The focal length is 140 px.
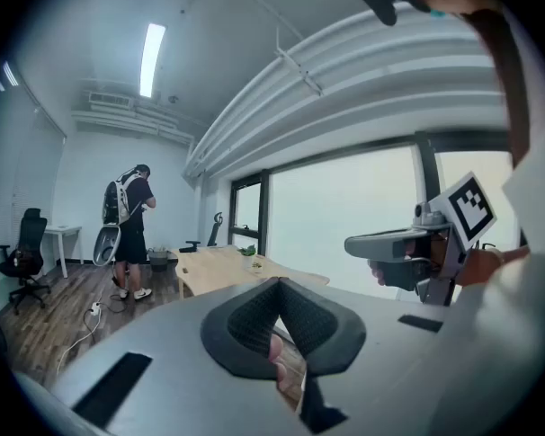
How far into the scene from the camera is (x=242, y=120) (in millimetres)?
1118

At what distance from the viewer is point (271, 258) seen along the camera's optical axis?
5.827ft

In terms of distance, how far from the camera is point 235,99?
839 millimetres

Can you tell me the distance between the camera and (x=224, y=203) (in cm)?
237.0

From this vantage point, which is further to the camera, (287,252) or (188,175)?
(188,175)

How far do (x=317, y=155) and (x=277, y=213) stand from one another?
2.749ft

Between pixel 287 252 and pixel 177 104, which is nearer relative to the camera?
pixel 287 252

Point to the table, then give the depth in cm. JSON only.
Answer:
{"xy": [221, 265], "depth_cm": 102.1}

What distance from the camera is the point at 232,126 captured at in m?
1.351

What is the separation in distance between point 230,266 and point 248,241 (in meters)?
1.075

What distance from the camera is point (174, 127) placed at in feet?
6.975

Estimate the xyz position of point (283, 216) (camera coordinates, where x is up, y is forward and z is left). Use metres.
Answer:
(0.022, 1.644, -0.137)

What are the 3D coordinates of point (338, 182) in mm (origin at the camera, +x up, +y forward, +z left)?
(336, 1169, -620)

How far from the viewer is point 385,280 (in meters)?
0.156

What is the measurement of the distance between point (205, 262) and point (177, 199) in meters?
2.346

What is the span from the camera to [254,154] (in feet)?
5.106

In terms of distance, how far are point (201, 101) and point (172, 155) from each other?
133.9 cm

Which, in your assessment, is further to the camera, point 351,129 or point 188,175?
point 188,175
